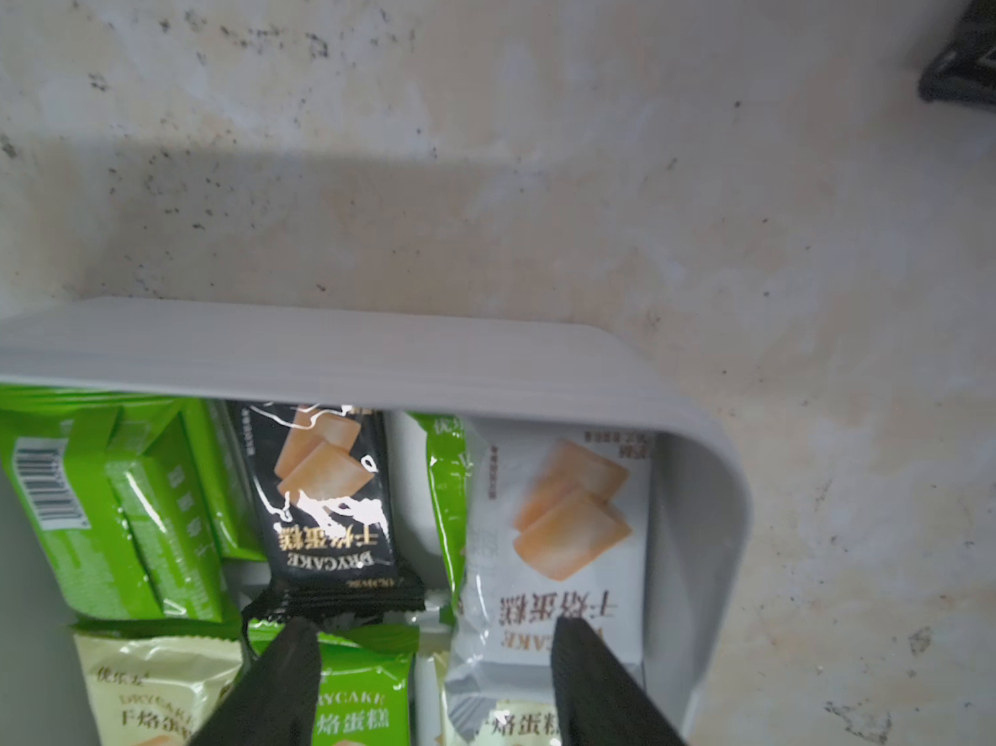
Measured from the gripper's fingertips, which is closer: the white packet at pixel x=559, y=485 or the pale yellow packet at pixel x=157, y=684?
the white packet
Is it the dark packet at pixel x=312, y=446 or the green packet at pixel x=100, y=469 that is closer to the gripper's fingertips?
the dark packet
